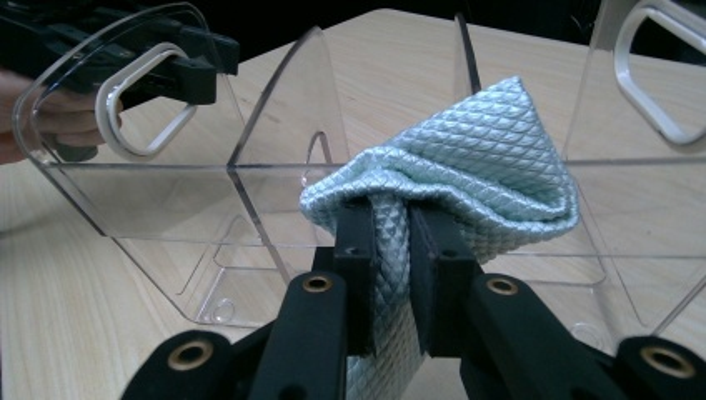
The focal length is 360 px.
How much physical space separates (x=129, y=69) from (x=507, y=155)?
0.160m

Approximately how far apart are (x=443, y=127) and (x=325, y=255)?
0.148ft

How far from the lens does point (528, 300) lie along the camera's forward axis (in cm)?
6.2

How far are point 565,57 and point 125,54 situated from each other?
0.440 meters

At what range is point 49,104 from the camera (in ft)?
0.698

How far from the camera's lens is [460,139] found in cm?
9.4

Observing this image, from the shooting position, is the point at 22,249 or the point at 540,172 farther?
the point at 22,249

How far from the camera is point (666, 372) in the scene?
51mm

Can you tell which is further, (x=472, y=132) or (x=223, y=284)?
(x=223, y=284)

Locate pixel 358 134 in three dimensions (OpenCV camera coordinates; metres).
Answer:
(0.006, -0.064, 0.352)

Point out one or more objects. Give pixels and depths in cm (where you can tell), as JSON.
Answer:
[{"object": "clear acrylic divider rack", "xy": [275, 167]}, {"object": "counter", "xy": [74, 284], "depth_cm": 25.5}, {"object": "pale green quilted cloth", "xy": [467, 159], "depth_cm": 9.5}]

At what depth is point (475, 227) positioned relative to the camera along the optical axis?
0.098 metres

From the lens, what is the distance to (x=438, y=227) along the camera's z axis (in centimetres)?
8.3

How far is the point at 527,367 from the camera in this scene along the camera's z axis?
48mm

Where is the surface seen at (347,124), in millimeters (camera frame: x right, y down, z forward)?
(-6, -77, 370)

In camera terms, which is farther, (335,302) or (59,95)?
(59,95)

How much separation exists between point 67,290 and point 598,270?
1.136 ft

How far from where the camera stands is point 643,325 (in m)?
0.183
